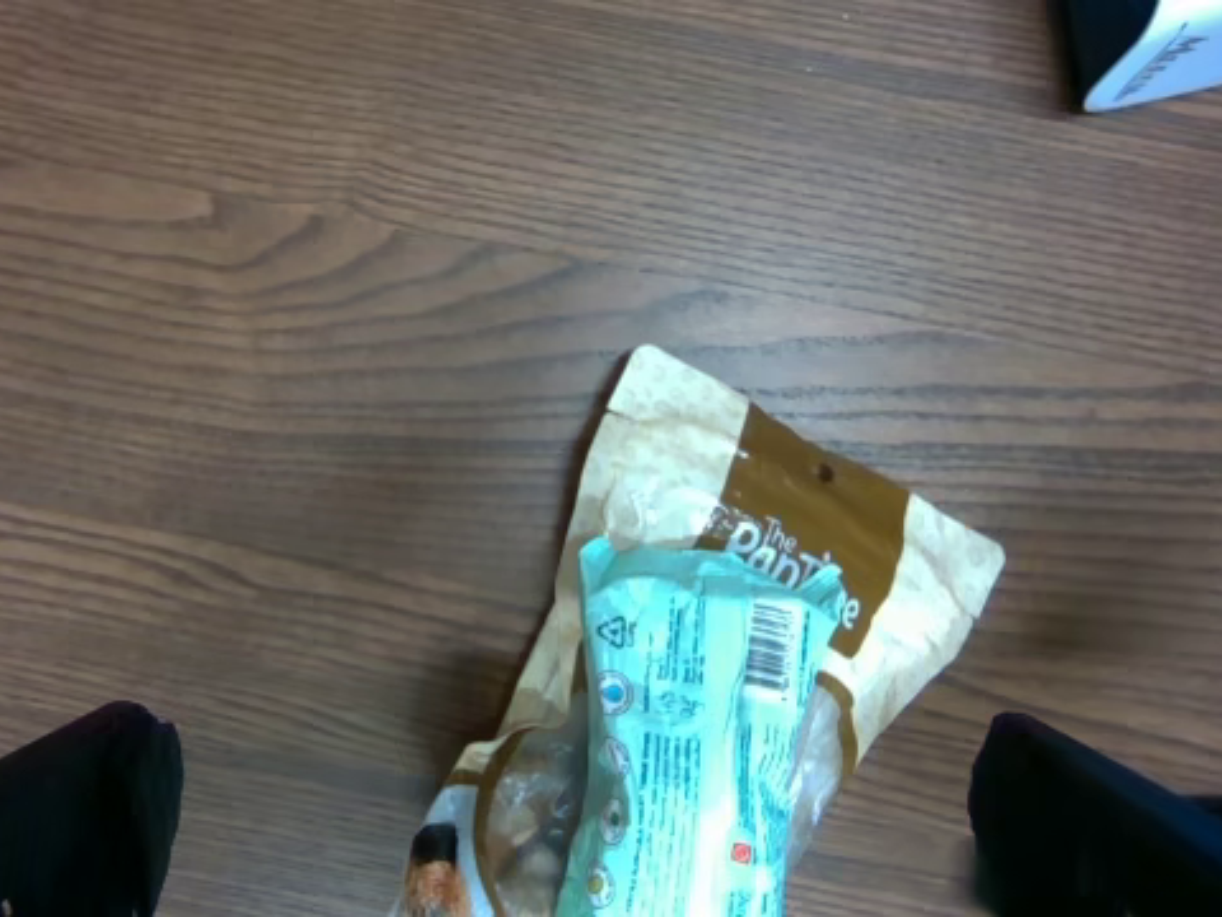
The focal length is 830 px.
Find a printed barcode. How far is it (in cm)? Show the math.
Position in the image: (775, 620)
Edges: (764, 688), (779, 605)
Size in pixels = √((779 - 764)² + (688 - 605)²) = 84 px
Real size ≈ 2.4 cm
Depth = focal length × real size / size in pixels = 830 × 2.4 / 84 = 23.7 cm
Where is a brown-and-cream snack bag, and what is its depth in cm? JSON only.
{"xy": [701, 480], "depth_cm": 26.2}
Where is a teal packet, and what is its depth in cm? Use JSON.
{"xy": [706, 638], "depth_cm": 24.3}
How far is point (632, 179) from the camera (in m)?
0.30
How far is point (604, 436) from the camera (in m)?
0.27
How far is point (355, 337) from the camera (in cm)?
29.7
